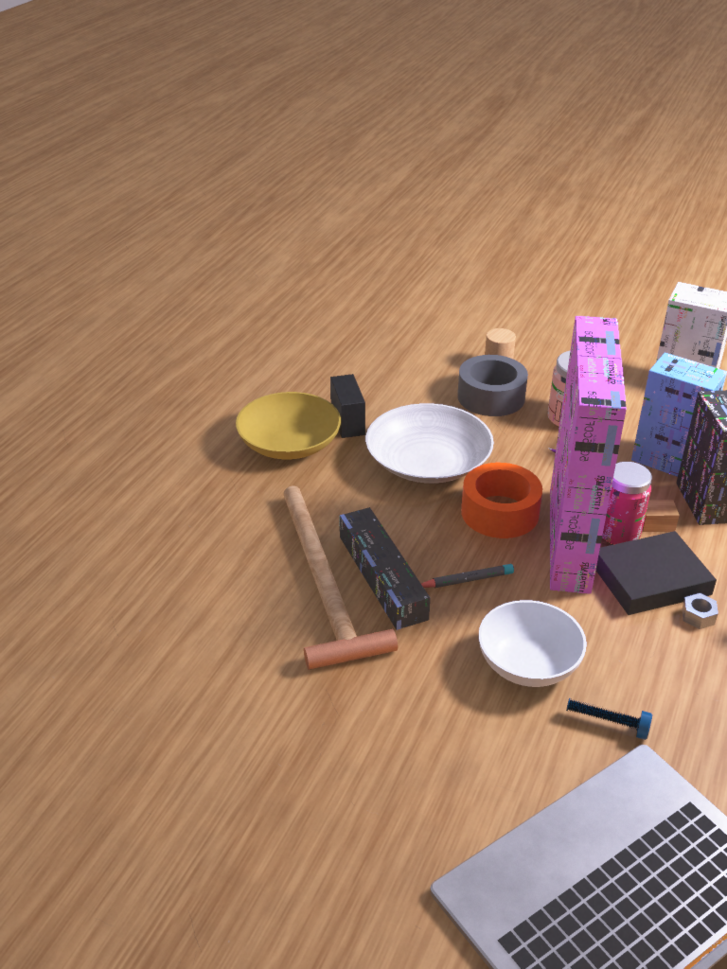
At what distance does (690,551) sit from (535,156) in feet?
4.803

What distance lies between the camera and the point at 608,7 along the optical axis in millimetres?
3638

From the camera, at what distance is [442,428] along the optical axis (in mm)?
1613

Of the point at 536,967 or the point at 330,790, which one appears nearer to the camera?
the point at 536,967

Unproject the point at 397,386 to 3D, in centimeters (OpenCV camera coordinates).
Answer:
(5.6, -16.2, 173.3)

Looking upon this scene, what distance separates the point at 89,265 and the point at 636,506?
123.4 centimetres

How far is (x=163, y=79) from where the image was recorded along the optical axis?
300.0cm

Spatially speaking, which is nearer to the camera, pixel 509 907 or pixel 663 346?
pixel 509 907

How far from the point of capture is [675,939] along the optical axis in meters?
0.972

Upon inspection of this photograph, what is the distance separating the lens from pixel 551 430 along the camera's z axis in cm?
163.6

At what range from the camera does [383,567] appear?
1327mm

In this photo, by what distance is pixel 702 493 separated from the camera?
1436 mm

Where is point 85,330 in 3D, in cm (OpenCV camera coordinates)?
(-49.8, -27.6, 187.4)

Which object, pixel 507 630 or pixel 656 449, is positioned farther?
pixel 656 449

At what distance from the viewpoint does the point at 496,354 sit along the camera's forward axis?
5.700 feet

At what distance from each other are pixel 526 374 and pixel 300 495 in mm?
448

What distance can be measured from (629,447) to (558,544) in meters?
0.364
